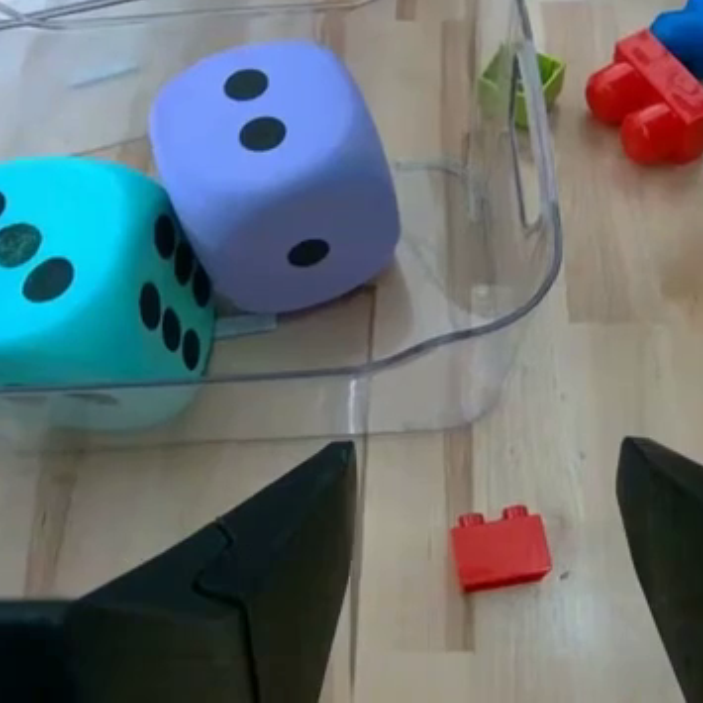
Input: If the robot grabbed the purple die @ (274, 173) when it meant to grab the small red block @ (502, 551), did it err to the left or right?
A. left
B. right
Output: A. left
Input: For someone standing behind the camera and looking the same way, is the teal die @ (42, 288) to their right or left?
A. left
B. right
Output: A. left
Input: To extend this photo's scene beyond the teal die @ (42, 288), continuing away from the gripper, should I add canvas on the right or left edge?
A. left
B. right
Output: A. left
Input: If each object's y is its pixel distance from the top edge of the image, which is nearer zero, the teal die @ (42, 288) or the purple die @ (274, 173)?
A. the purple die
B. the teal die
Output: A. the purple die
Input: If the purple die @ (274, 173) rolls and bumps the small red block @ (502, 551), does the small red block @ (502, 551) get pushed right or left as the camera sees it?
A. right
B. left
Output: A. right
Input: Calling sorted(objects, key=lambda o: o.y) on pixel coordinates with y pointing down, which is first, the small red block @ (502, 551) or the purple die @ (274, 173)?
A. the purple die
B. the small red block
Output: A. the purple die
